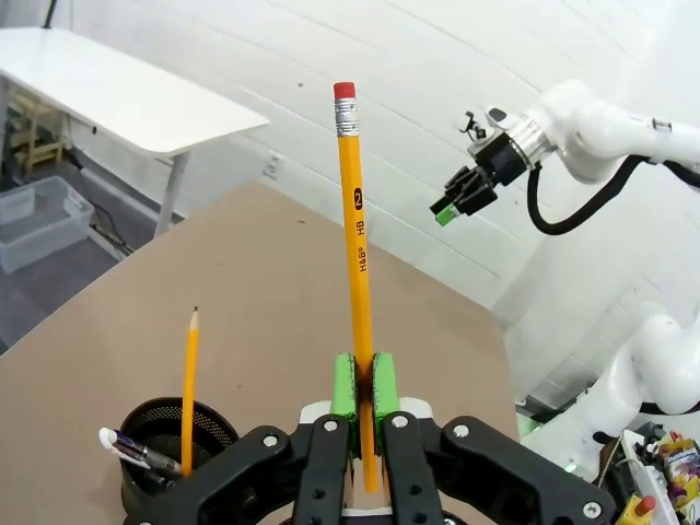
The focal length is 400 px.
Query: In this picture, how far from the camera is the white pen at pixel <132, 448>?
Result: 7.8 inches
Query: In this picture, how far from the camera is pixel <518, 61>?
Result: 52.6 inches
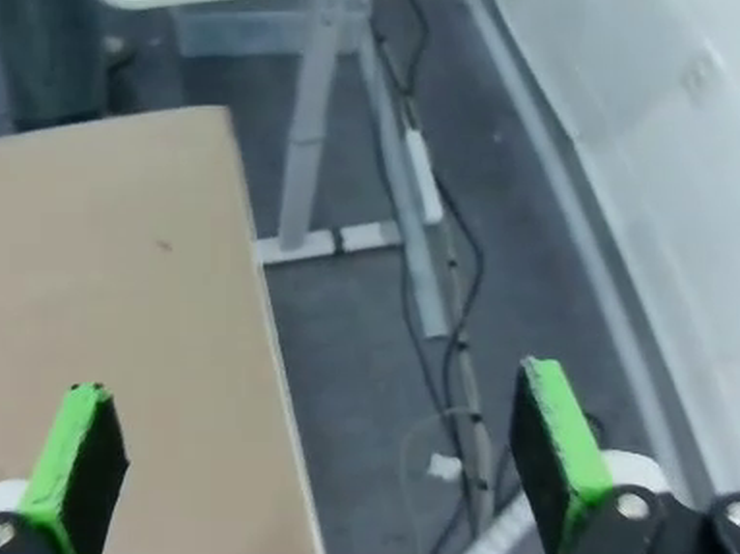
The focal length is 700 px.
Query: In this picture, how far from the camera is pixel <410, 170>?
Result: 66.3 inches
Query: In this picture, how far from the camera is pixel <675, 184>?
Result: 55.1 inches
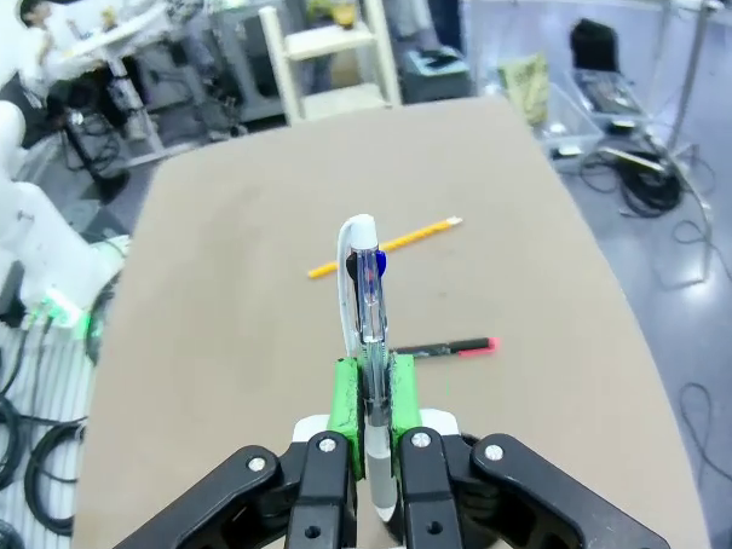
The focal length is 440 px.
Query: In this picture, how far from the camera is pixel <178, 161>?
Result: 26.7 inches
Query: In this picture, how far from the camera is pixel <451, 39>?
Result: 85.1 inches
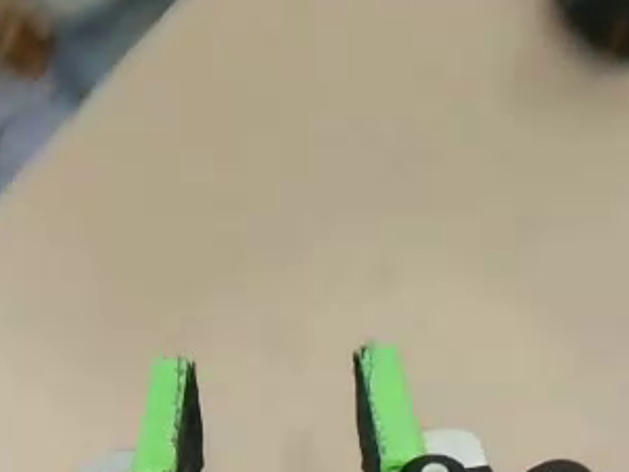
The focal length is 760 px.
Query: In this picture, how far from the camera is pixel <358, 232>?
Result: 14.2 inches
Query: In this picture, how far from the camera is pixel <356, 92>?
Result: 15.0 inches
